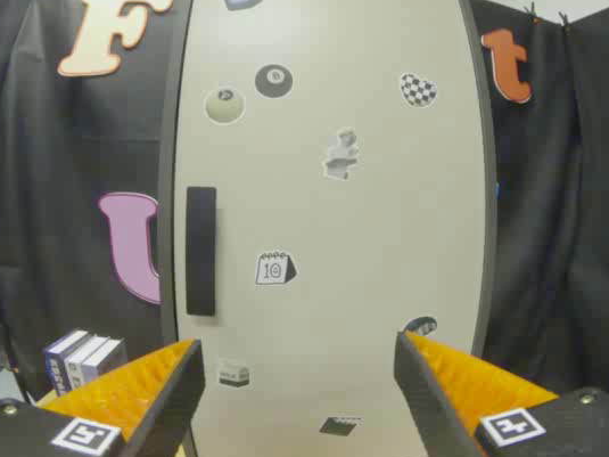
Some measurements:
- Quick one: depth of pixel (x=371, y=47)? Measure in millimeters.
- 370 millimeters
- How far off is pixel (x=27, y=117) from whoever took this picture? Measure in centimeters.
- 71.7 centimeters
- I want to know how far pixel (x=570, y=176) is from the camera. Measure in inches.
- 38.8 inches
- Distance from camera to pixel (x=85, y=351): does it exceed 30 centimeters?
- yes
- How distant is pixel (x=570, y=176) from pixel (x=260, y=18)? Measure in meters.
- 1.120 meters
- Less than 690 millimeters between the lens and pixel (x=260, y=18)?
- yes
